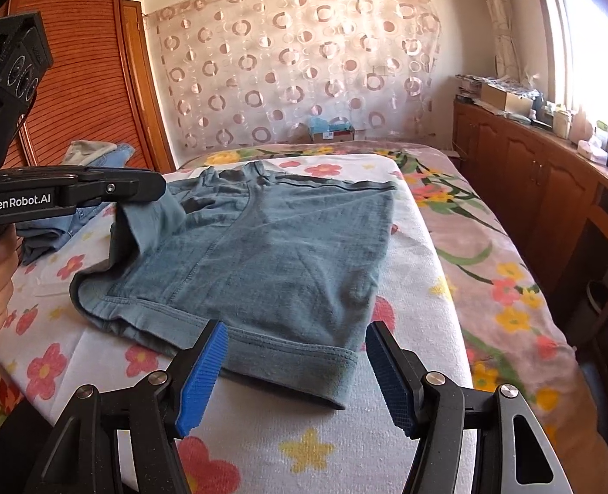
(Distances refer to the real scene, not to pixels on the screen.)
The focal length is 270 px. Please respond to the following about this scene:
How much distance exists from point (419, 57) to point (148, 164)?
194.3 cm

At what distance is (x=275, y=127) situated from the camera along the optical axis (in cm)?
198.0

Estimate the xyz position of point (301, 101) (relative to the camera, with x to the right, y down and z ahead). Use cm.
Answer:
(-1.3, -110.2, 184.4)

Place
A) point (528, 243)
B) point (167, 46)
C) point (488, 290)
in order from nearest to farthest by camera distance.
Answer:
1. point (488, 290)
2. point (528, 243)
3. point (167, 46)

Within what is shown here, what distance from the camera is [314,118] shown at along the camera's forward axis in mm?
1913

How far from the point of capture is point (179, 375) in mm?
81

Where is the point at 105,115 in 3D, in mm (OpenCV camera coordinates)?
(-856, -593, 844)

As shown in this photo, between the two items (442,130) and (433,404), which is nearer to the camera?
(433,404)

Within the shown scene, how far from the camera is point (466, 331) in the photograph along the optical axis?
395 millimetres

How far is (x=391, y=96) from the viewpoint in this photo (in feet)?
5.670

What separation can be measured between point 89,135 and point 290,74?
1.477 meters

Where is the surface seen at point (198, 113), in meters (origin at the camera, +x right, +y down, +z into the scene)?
(-0.870, -1.135, 1.951)

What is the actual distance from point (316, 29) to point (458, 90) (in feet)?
3.819

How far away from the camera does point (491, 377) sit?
1.030 feet

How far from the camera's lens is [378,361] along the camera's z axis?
105 mm

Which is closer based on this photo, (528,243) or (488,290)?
(488,290)

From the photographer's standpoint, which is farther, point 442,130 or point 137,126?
point 442,130

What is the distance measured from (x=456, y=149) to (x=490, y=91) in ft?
2.063

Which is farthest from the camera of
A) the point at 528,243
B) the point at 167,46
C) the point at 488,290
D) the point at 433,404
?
the point at 167,46

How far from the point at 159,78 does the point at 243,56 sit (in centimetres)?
79.1

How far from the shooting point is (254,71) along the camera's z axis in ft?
5.668

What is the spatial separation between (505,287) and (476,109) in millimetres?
1552

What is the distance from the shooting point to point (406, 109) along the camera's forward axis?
69.47 inches
